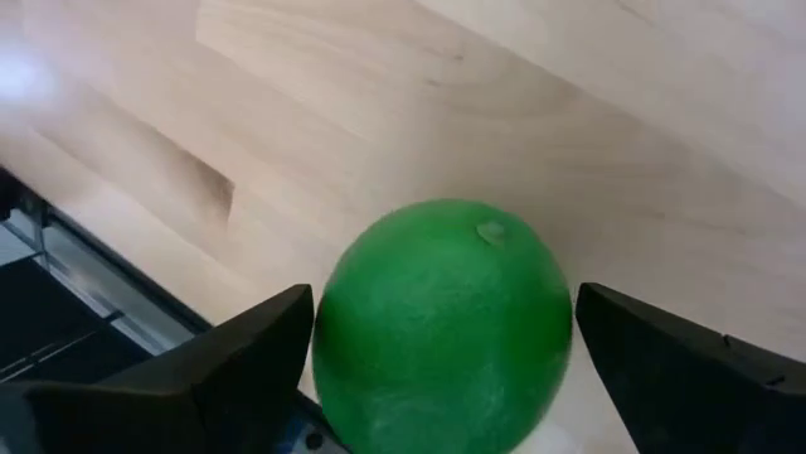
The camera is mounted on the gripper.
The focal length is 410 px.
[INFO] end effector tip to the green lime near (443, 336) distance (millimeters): 22
